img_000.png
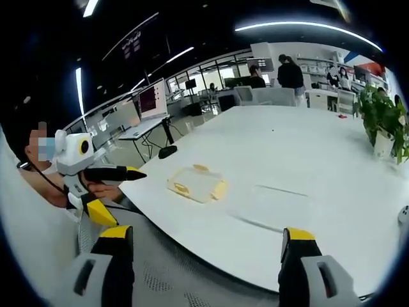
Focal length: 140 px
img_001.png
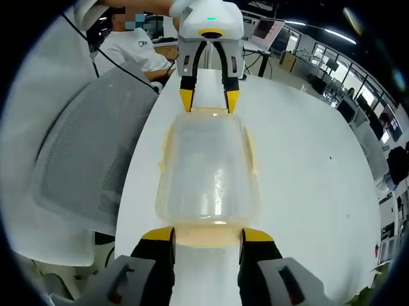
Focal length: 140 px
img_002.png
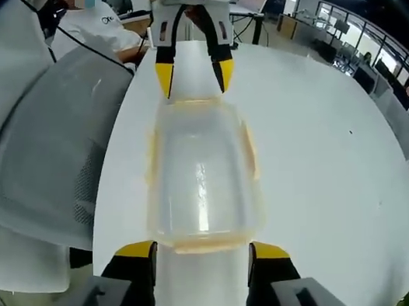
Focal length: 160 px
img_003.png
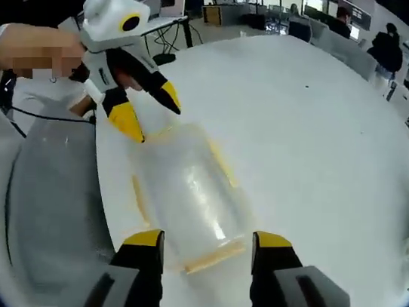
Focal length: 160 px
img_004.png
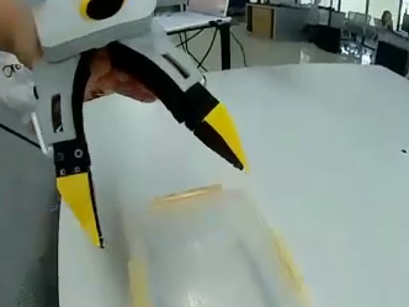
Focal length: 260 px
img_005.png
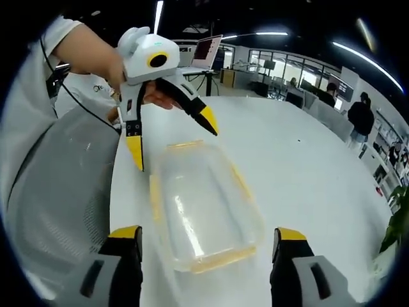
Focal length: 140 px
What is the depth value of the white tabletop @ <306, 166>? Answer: 0.312 meters
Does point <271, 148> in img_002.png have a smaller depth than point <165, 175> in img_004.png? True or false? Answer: True
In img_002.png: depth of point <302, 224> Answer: 0.199 meters
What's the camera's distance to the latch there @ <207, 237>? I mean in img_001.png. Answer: 0.118 meters
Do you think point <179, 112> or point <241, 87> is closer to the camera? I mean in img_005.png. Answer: Point <179, 112>
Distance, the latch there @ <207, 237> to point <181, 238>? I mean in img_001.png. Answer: 0.026 meters
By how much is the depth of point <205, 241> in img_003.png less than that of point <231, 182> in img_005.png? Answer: 0.061 meters
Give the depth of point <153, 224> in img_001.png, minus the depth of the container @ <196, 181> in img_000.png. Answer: -0.204 meters
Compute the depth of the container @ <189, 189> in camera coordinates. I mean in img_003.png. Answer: 0.246 meters
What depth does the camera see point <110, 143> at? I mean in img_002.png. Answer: 0.262 meters
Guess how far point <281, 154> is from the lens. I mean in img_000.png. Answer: 0.414 meters
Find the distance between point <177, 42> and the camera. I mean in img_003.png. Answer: 2.524 meters
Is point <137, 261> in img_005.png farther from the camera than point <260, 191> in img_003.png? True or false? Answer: False
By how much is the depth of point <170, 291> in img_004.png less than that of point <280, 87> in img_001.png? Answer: 0.305 meters
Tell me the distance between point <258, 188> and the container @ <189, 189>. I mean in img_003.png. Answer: 0.108 meters
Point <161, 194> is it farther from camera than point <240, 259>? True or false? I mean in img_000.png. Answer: True
